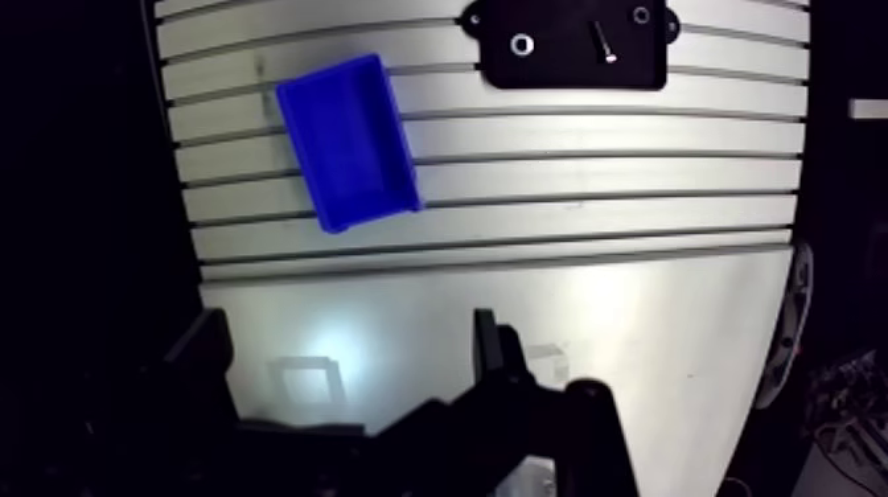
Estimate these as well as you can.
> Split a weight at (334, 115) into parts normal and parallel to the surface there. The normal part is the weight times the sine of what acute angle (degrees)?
approximately 87 degrees
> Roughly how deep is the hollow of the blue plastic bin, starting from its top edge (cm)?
approximately 7.2 cm
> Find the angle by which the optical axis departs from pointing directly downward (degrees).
approximately 20 degrees
